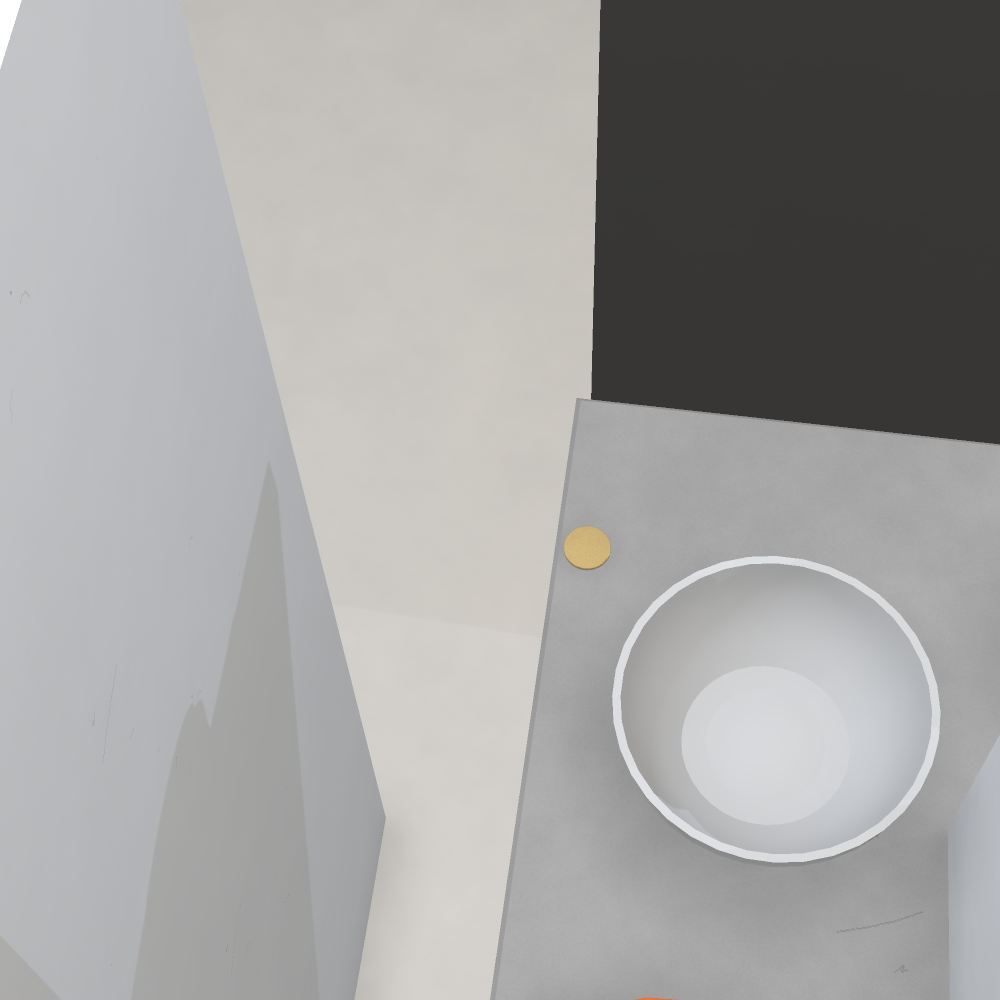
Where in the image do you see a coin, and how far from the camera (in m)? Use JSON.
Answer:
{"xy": [587, 548], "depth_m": 0.815}

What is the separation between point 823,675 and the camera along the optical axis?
78.2cm

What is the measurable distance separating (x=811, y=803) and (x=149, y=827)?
246 millimetres

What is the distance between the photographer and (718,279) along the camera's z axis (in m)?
1.046

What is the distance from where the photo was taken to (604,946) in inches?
29.36

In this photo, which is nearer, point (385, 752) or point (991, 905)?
point (991, 905)

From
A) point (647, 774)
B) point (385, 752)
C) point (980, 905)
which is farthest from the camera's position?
point (385, 752)

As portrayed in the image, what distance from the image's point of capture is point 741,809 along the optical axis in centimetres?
76.3

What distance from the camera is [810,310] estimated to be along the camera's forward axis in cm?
105.9

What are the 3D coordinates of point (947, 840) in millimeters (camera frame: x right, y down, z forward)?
(166, 126, 760)

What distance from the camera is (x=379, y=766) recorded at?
1464 millimetres

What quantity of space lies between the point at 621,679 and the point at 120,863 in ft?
0.622

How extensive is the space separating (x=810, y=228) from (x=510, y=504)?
1.950 feet

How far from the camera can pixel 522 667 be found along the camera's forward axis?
1.495m

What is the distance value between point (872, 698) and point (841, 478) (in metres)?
0.102

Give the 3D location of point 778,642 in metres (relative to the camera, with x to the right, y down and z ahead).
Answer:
(0.107, 0.055, 0.785)

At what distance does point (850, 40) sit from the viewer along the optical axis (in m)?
0.868

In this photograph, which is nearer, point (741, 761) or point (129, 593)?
point (129, 593)
